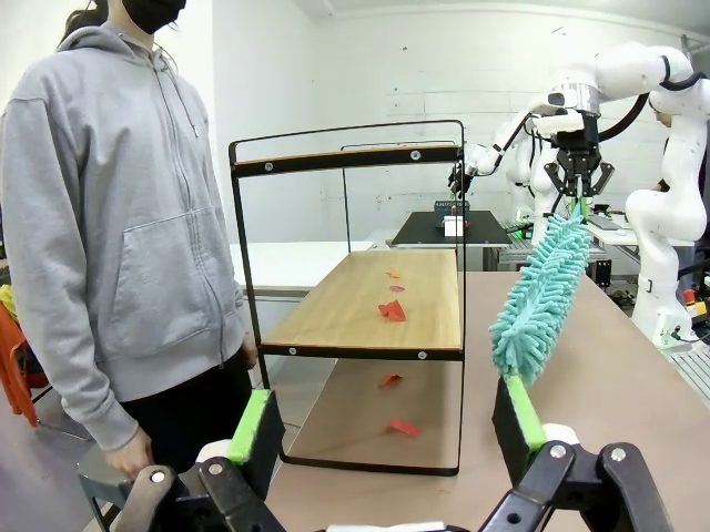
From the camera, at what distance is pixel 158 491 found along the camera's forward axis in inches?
3.21

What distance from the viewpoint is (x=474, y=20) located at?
9.909ft

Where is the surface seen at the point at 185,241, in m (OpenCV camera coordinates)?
(-0.263, -0.048, 0.584)

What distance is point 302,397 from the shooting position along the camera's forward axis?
2.03m

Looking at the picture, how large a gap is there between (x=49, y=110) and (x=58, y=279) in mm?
216

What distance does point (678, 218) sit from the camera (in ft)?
2.37

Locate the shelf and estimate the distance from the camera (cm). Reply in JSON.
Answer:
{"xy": [365, 315], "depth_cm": 44.7}

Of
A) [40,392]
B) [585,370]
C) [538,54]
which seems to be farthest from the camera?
[538,54]

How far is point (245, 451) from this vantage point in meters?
0.11

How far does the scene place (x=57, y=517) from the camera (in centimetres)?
106.4

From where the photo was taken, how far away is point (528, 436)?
100 mm

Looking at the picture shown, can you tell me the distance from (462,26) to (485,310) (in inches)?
128.22

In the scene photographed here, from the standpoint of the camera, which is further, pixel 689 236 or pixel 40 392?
pixel 40 392

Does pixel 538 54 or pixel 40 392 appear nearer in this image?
pixel 40 392

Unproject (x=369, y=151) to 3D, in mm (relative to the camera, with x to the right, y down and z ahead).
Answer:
(12, -99, 319)

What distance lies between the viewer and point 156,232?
53.5cm

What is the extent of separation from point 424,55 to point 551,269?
10.992ft

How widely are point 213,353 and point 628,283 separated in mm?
3845

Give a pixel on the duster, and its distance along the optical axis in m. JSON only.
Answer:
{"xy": [545, 299], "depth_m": 0.438}
